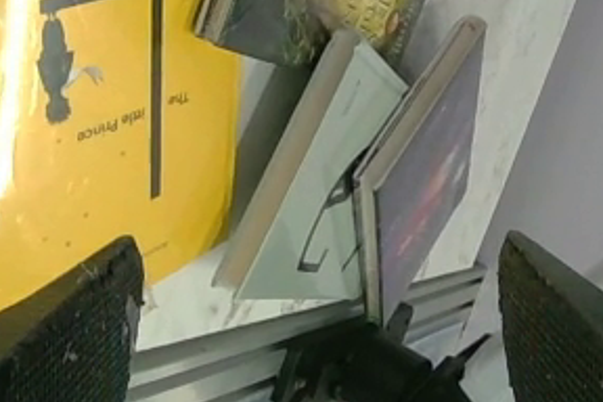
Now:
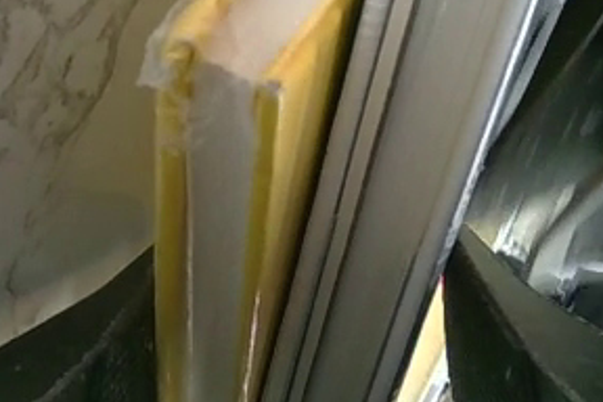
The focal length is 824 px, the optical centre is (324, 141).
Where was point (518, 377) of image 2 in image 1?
on the gripper
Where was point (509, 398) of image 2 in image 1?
on the gripper
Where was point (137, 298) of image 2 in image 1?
on the gripper
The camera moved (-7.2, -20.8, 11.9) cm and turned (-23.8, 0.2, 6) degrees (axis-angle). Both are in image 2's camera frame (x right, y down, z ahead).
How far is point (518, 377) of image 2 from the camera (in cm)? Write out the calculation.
Same point in image 1: it moves with the camera, so can't triangulate
Depth by eye ≈ 8.6 cm
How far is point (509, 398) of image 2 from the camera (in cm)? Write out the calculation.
Same point in image 1: it moves with the camera, so can't triangulate
Depth by eye ≈ 9.0 cm
